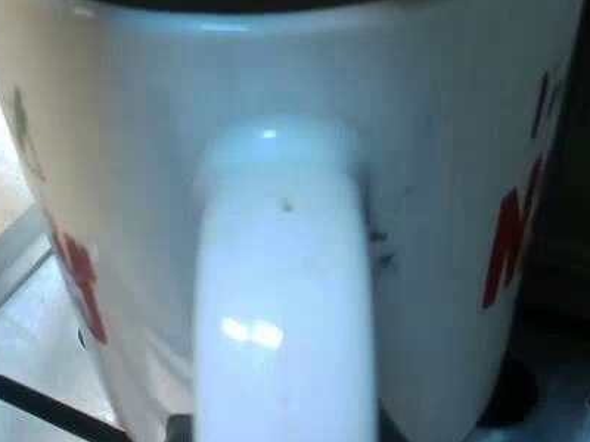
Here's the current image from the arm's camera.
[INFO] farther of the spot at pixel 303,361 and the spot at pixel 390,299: the spot at pixel 390,299
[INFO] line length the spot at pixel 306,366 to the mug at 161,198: 0.040 meters
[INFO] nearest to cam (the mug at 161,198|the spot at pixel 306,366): the spot at pixel 306,366
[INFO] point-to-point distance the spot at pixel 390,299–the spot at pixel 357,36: 0.041 meters
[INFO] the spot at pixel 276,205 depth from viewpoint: 0.089 meters
